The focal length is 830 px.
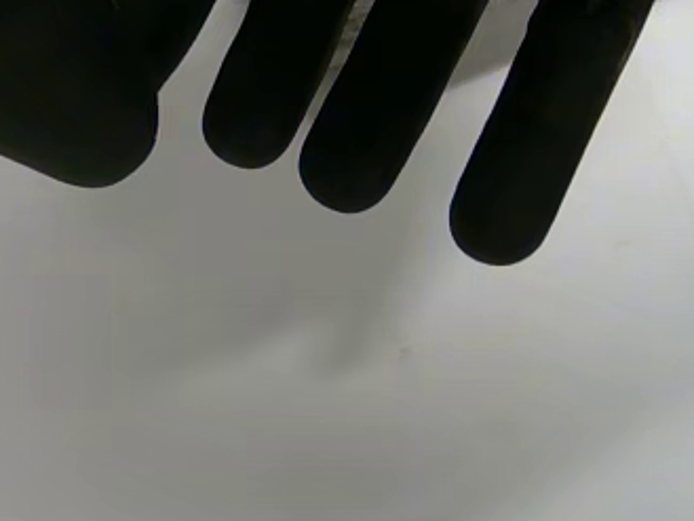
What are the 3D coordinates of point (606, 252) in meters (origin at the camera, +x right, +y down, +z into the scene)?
(0.071, -0.003, 0.239)

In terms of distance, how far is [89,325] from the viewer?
0.642 ft

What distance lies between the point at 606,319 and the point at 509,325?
2.9cm

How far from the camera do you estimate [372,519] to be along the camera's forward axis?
0.218 metres

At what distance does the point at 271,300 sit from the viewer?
0.688 feet

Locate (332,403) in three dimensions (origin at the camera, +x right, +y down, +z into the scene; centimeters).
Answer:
(-0.4, 3.6, 21.4)

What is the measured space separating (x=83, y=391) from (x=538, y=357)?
0.120 metres

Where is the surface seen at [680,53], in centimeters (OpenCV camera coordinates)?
(9.5, -6.0, 25.0)

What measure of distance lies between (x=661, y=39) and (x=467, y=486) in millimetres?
138

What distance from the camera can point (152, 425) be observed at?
0.660 feet

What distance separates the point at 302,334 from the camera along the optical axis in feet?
0.695

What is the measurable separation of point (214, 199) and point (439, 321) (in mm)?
68

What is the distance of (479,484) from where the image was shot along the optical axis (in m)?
0.226

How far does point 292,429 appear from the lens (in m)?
0.211

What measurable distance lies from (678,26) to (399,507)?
0.517ft

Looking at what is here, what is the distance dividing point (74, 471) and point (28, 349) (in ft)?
0.104

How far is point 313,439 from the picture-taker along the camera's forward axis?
213 mm

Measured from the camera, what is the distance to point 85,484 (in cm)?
19.7
